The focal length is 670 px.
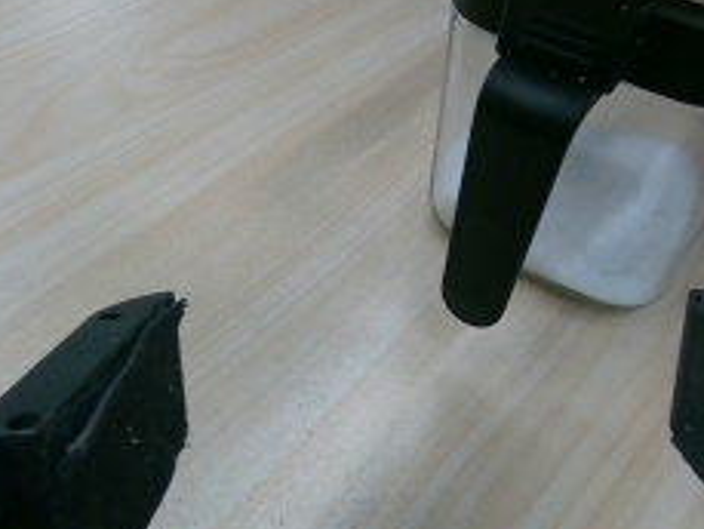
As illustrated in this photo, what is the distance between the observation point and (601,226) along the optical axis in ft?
0.520

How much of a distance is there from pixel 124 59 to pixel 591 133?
0.185m

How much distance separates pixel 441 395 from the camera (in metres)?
0.161

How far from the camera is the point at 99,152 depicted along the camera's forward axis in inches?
8.63

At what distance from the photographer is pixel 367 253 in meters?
0.191

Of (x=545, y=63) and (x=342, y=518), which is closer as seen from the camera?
(x=545, y=63)

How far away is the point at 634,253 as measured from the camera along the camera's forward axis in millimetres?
162

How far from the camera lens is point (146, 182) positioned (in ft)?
0.688

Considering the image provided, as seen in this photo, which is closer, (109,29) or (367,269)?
(367,269)

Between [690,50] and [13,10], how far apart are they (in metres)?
0.265

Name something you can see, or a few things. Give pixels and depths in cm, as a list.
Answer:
- jar [631, 201]: 15.1 cm

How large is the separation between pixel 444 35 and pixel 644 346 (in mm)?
159

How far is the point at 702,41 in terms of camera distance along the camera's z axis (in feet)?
0.378

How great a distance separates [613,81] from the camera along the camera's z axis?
0.115 m

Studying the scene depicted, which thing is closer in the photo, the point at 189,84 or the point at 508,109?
the point at 508,109

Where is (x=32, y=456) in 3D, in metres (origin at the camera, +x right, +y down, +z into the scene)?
(-0.030, 0.018, 0.064)

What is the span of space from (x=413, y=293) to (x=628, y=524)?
0.252 ft

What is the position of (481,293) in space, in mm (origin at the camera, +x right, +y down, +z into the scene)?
(28, 6, 143)
